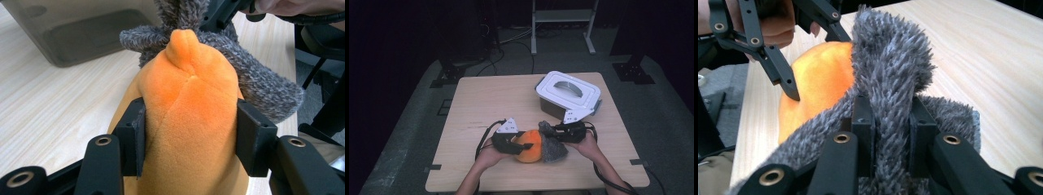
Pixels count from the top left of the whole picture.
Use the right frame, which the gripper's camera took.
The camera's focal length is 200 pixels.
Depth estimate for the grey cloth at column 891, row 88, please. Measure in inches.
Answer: 3.3
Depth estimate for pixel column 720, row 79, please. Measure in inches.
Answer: 56.5
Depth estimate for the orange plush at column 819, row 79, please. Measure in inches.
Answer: 4.7
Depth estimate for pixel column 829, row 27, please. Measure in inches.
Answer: 6.5
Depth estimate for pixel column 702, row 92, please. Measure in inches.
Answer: 53.1
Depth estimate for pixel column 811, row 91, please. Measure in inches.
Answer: 4.6
